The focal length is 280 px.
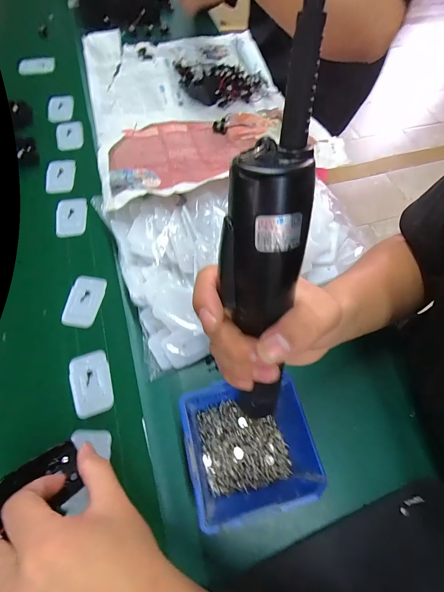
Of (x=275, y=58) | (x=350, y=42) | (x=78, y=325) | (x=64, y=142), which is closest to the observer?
(x=78, y=325)

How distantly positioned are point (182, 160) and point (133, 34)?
452mm

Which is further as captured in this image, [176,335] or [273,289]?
[176,335]

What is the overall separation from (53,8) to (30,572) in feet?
3.66

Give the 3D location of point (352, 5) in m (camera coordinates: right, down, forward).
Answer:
(0.185, -0.412, 0.399)

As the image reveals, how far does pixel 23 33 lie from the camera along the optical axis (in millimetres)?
639

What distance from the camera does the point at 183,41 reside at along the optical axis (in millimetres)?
640

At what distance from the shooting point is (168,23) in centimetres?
66.6

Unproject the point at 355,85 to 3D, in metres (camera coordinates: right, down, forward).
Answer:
(0.321, -0.504, 0.675)

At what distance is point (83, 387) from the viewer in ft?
1.09

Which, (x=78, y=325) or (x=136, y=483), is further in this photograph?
(x=78, y=325)

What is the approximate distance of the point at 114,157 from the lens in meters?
0.49

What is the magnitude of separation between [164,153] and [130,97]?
17.2cm

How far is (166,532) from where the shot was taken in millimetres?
276

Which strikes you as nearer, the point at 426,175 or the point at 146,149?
the point at 146,149

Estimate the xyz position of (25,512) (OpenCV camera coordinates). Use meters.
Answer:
(-0.126, 0.139, 0.180)

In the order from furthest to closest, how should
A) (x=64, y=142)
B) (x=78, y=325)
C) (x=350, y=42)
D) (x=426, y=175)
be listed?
(x=426, y=175) → (x=64, y=142) → (x=350, y=42) → (x=78, y=325)

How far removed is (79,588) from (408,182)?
1.93m

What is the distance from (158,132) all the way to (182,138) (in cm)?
4.9

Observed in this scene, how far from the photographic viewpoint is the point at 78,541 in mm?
172

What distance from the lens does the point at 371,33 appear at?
1.476 feet

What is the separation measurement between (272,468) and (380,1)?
0.65 metres

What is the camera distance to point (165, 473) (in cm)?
30.7
